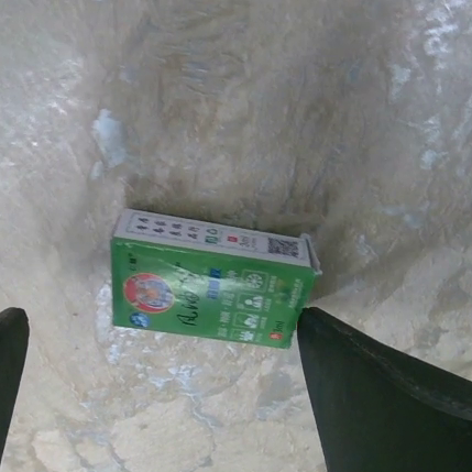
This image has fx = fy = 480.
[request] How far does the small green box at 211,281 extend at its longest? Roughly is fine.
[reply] 2 inches end to end.
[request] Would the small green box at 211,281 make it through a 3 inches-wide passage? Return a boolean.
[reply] True
